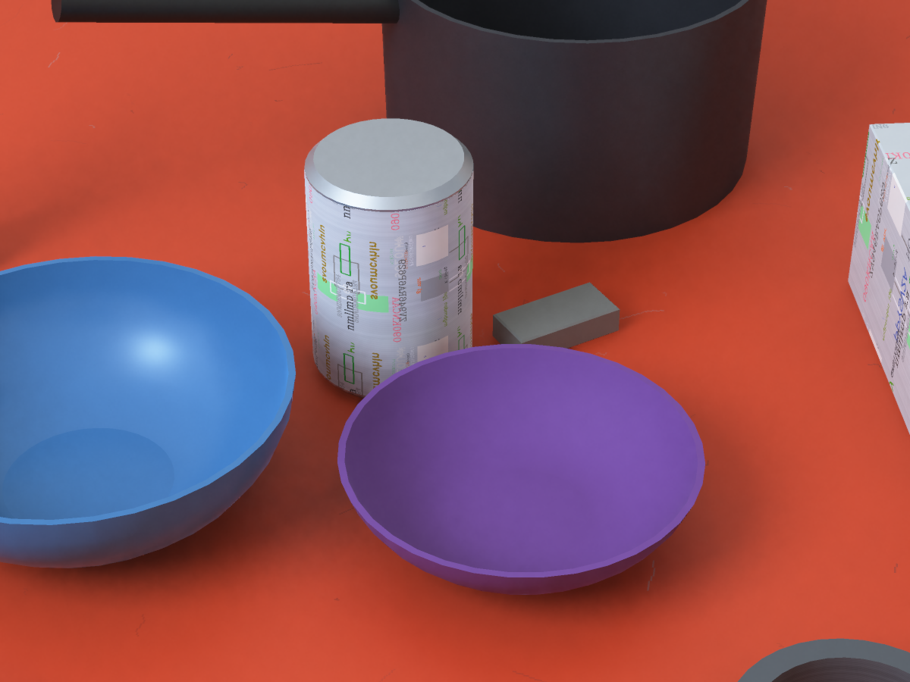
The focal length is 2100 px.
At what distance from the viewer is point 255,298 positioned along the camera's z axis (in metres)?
1.021

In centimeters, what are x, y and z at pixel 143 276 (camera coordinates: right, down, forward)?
(-14.0, -2.9, 94.3)

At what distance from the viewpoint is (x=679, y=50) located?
1.006 m

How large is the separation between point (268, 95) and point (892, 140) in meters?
0.377

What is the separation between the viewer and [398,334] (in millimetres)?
928

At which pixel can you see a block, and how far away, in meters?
(559,319), 0.983 meters

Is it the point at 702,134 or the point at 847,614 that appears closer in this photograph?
the point at 847,614

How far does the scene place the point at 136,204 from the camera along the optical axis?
42.86 inches

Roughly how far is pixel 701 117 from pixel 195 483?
322 mm

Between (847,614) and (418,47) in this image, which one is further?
(418,47)

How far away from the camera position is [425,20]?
1021 millimetres

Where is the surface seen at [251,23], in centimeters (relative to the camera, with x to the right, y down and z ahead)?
(-12.1, -18.9, 124.9)

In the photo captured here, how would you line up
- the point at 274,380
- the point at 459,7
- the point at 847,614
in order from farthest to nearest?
the point at 459,7, the point at 274,380, the point at 847,614

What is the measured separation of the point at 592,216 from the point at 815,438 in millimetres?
182

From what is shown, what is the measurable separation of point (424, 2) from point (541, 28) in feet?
0.277

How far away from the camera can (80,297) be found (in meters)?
0.948

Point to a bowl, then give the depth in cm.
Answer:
[521, 467], 91.1 cm

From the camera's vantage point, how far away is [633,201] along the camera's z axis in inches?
41.34

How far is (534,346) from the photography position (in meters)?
0.924
